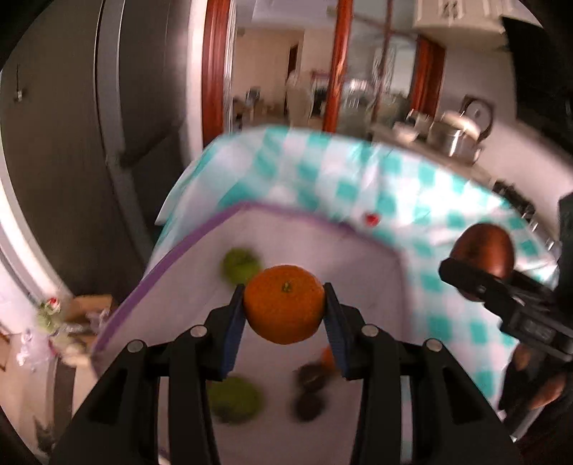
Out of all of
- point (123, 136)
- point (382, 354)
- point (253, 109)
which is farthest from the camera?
point (253, 109)

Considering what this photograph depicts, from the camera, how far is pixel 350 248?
0.310m

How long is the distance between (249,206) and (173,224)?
0.393 ft

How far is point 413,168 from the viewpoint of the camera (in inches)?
19.88

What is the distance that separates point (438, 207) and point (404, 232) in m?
0.138

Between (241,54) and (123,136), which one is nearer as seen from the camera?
(123,136)

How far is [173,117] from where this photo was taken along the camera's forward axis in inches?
30.88

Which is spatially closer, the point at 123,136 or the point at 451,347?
the point at 451,347

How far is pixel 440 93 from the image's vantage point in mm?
1064

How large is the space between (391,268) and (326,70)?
4.363 metres

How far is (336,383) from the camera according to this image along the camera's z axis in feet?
0.765

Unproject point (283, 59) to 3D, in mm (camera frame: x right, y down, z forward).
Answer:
(-42, -3780, 3572)

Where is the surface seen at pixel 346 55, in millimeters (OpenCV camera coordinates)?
(370, -1115, 974)

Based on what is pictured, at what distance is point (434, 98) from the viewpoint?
1.123 metres

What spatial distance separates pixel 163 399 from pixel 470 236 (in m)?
0.352

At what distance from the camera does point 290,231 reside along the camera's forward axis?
33.4 centimetres

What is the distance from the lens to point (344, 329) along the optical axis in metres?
0.076

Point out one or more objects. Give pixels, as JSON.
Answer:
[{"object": "dark fridge", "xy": [72, 143]}]
